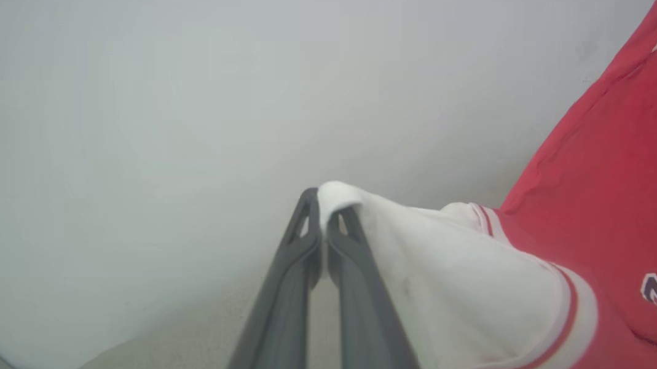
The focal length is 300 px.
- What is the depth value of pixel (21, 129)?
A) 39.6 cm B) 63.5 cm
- A
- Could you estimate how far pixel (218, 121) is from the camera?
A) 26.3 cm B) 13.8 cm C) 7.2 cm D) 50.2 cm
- D
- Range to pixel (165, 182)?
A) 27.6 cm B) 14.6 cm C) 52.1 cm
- C
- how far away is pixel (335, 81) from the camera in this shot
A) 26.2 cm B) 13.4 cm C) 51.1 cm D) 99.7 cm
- C
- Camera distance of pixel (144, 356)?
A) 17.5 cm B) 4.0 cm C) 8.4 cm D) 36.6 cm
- D
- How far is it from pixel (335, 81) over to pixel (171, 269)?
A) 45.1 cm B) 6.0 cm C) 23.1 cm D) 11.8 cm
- A
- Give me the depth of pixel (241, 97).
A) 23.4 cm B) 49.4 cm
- B
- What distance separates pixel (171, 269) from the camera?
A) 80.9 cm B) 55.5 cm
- B
